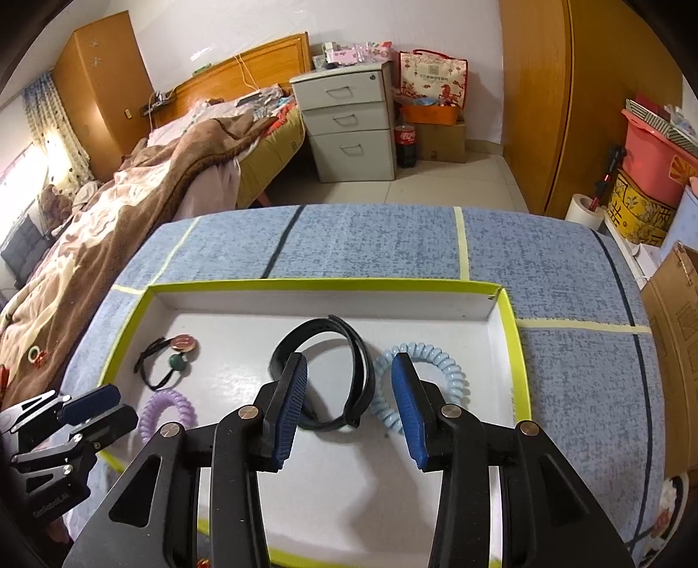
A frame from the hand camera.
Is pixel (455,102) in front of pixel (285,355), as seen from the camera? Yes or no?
no
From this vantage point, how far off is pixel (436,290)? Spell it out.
six inches
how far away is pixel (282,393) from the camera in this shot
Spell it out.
three inches
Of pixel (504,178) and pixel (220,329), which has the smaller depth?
pixel (220,329)
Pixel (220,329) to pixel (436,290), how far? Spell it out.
six inches
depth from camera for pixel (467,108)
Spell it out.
forty-five inches
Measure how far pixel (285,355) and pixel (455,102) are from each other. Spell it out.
fifty-seven inches
